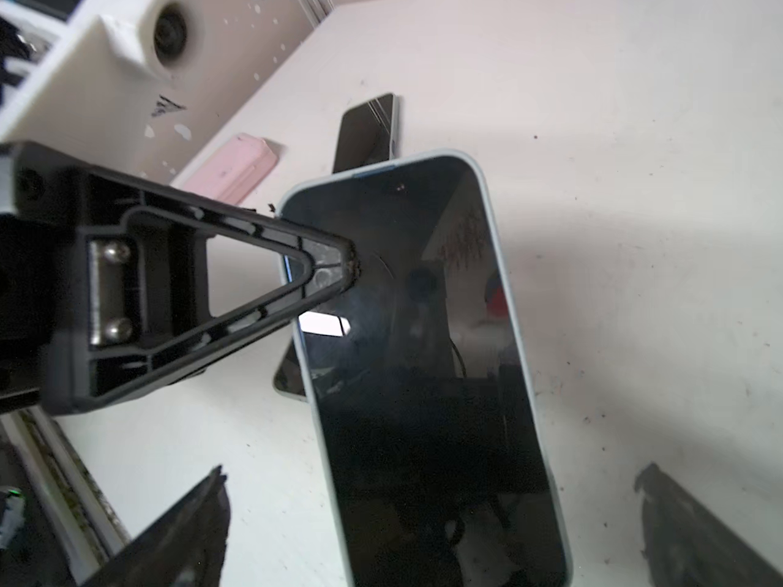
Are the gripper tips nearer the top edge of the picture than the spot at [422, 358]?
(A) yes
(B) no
B
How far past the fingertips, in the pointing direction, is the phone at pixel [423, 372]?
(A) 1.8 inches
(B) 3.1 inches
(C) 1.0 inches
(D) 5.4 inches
A
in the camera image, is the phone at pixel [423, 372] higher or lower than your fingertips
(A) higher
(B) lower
A
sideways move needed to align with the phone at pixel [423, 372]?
0.2 inches left
